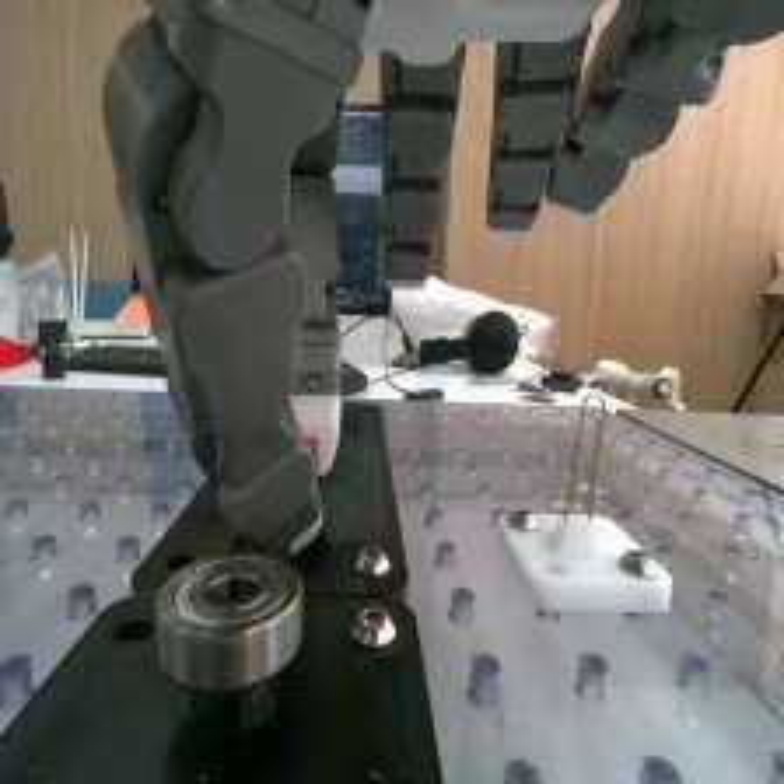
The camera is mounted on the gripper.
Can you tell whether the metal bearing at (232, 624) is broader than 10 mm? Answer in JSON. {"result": true}
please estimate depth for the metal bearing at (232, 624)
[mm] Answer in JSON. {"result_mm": 73}
